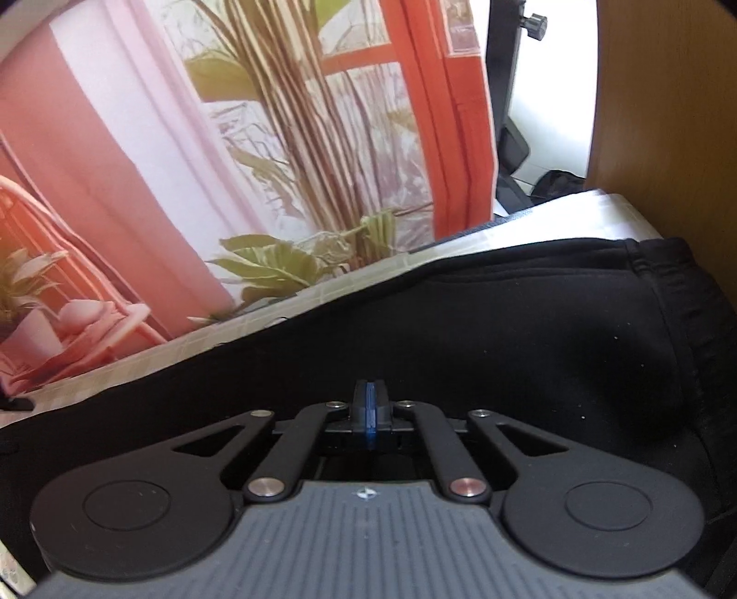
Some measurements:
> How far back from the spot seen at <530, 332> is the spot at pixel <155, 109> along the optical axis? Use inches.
3.3 in.
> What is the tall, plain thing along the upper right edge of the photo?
A brown board or panel
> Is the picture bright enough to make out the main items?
Yes, the scene is lit well enough to make out the main items, though the image is a little soft.
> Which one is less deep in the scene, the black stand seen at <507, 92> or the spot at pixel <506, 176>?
The black stand seen at <507, 92>.
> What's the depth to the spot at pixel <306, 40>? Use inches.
9.1 in.
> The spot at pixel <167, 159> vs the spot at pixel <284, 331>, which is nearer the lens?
The spot at pixel <284, 331>.
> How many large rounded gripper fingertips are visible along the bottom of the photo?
Two
